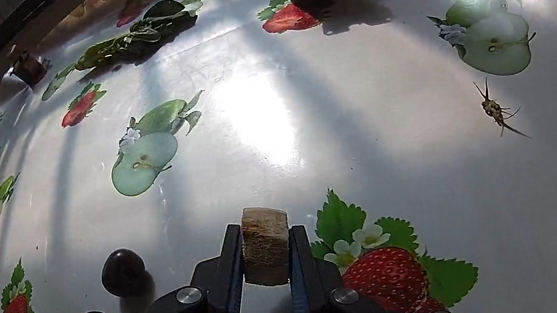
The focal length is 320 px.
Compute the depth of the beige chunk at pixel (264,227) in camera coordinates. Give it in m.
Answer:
0.109 m
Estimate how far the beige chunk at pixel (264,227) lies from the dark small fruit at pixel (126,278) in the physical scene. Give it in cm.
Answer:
8.9 cm
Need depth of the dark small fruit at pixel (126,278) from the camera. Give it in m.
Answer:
0.145 m
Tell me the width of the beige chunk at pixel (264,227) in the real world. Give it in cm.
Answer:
1.5 cm
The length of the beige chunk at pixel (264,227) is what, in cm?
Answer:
2.8 cm
